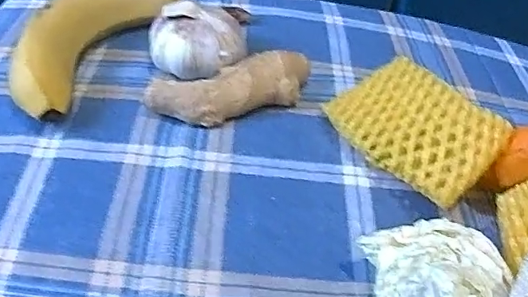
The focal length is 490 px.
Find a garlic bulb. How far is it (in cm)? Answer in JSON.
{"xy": [194, 37], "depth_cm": 25.3}
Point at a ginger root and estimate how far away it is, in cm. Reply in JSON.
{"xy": [269, 77], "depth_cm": 25.2}
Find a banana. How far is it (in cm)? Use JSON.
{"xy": [105, 5], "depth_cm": 27.5}
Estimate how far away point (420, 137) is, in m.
0.223
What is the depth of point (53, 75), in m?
0.230
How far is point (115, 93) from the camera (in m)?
0.258
